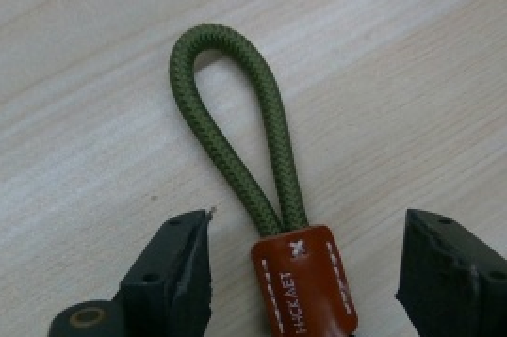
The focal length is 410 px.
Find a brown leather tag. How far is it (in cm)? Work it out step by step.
Location: (311, 315)
Endpoints: (267, 309), (347, 288)
Apparent size = √((347 - 267)² + (309 - 288)²) = 83 px
True size ≈ 2.4 cm
Depth = focal length · true size / apparent size = 410 · 2.4 / 83 = 11.9 cm
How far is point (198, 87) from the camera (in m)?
0.125
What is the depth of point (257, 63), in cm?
12.1
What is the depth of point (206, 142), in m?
0.118
